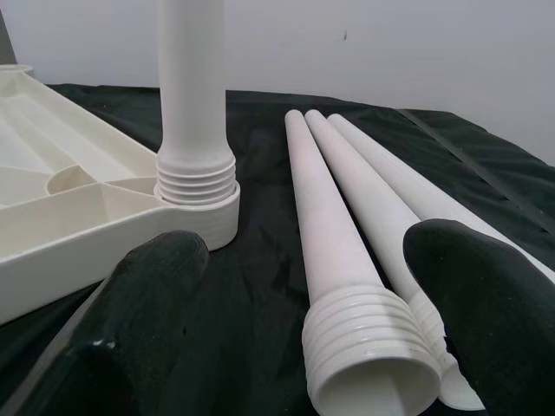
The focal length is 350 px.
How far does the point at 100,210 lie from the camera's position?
8.49 inches

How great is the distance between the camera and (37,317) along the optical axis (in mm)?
150

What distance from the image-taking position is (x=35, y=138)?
1.030ft

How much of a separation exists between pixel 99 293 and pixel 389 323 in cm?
8.0

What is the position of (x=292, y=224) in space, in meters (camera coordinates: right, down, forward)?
(0.011, 0.015, 0.234)

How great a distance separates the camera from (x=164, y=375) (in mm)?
70

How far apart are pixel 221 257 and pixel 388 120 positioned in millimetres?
376

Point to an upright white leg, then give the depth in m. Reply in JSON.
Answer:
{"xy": [192, 94], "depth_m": 0.161}

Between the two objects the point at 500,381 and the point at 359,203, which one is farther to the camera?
the point at 359,203

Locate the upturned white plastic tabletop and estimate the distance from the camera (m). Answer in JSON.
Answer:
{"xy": [78, 217], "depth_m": 0.209}

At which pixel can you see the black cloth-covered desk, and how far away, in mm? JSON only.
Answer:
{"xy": [259, 259], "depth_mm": 199}

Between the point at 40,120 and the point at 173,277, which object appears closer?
the point at 173,277

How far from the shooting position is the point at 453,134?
455 mm

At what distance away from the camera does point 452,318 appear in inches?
3.06

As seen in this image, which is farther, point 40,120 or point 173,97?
point 40,120

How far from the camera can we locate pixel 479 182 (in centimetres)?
33.1

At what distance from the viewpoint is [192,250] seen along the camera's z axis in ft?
0.29

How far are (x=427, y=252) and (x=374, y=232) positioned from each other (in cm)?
9.9

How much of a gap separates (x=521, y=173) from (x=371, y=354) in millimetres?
346

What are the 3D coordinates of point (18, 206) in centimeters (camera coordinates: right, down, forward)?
(-14.3, 0.2, 19.2)
